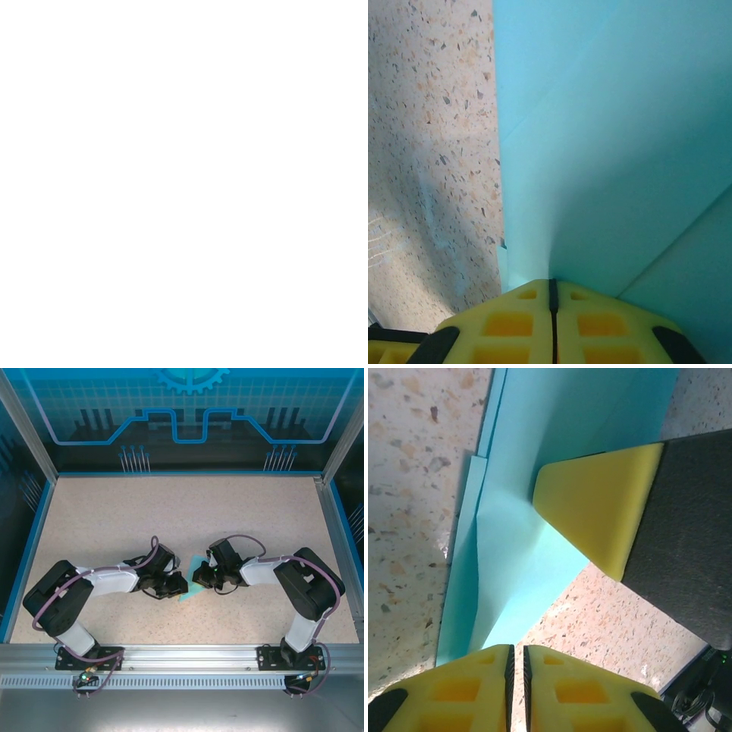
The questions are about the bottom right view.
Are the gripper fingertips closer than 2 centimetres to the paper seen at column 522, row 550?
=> No
